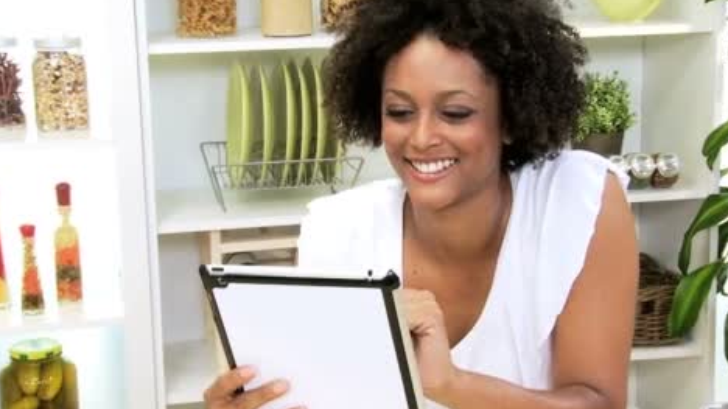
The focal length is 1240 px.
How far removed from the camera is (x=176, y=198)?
279 centimetres

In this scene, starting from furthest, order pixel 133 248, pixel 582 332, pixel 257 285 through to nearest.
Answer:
pixel 133 248 > pixel 582 332 > pixel 257 285

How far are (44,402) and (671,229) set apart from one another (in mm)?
1488

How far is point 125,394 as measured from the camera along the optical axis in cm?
276

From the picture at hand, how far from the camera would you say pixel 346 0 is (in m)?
2.62

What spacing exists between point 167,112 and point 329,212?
44.7 inches

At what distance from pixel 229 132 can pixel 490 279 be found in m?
1.05

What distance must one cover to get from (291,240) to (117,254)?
16.6 inches

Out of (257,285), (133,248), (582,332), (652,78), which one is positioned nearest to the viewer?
(257,285)

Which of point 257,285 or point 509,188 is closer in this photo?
point 257,285

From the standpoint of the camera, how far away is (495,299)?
5.58ft

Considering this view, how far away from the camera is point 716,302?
2844 mm

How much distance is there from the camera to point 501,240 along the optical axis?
178 centimetres

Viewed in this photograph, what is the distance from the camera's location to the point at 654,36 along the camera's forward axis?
297 centimetres

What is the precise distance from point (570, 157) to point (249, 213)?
39.8 inches

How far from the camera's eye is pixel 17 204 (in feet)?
9.02

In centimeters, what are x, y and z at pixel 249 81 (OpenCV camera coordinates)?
(-25, -27, 271)

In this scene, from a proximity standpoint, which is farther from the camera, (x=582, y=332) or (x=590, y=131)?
(x=590, y=131)

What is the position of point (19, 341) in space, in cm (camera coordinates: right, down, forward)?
(-74, 30, 269)

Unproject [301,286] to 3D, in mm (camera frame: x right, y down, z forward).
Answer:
(-60, 79, 1190)

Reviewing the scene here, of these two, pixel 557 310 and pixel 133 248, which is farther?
pixel 133 248

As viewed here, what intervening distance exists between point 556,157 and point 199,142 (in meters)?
1.27

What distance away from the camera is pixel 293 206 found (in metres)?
2.70
